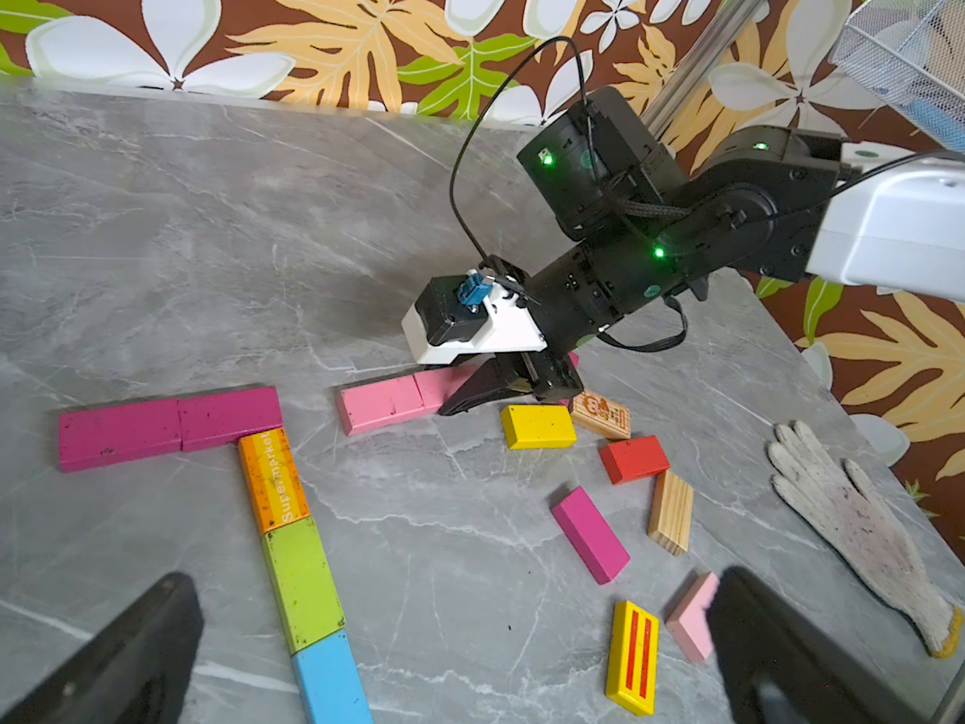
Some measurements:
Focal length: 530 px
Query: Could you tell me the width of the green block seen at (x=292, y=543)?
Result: 31mm.
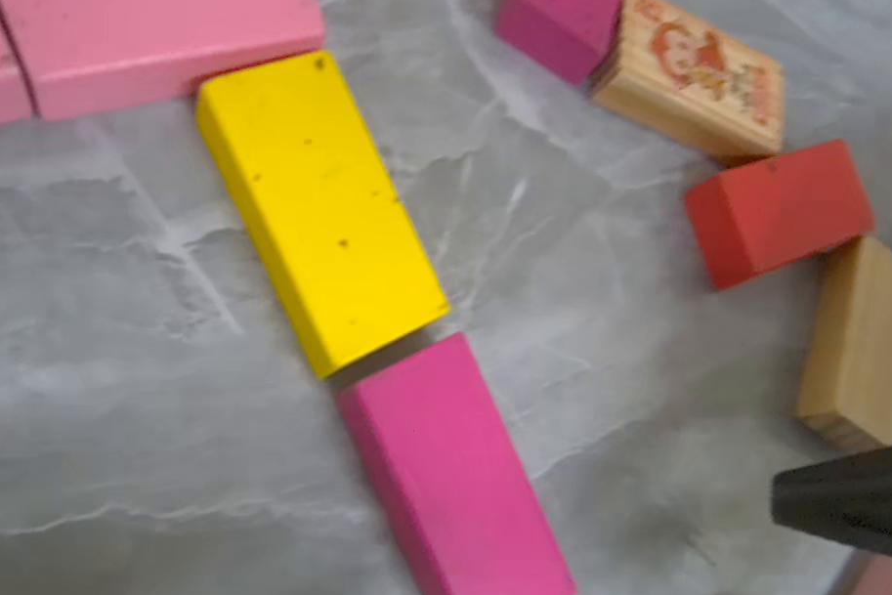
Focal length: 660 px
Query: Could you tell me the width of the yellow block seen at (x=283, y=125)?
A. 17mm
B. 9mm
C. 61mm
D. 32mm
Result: D
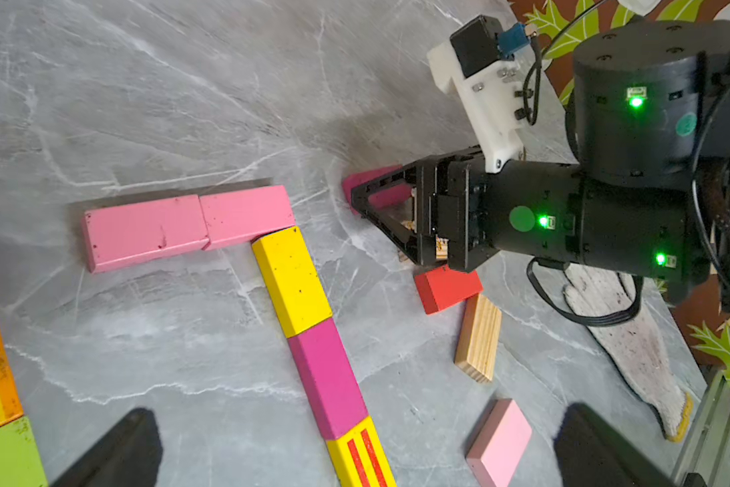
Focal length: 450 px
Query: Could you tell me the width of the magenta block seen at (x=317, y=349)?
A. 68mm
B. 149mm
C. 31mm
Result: C
